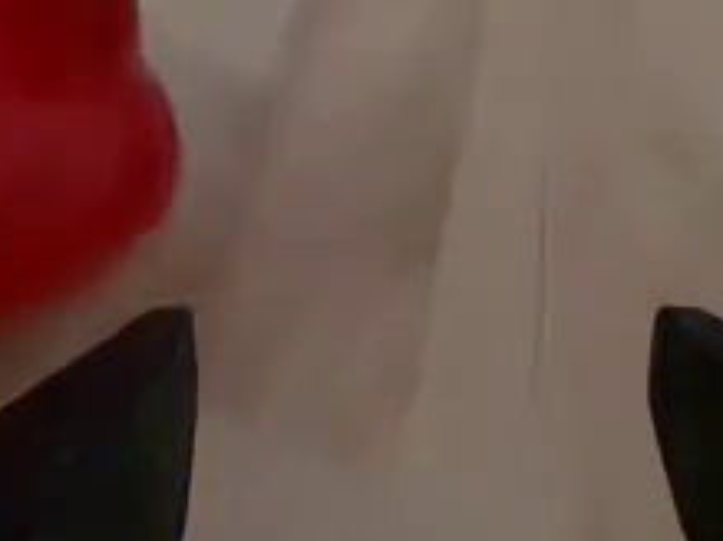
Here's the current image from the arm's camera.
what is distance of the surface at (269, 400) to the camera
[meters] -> Estimated at 0.219 m.
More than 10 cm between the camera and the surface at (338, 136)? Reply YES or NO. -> YES
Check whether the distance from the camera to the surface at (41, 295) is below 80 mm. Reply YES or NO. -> NO
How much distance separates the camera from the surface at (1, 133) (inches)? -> Maybe 5.7 in.
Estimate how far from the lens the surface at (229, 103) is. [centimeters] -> I'd say 24.4 cm.
